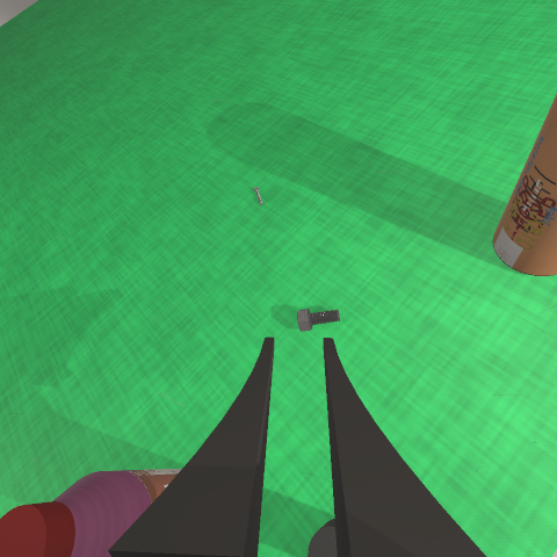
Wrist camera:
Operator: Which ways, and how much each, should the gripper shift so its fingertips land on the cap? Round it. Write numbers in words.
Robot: Right by one inch / down by four inches / back by one inch
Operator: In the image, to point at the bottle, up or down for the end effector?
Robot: Down
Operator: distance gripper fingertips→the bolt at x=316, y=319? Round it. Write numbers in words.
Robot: Four inches
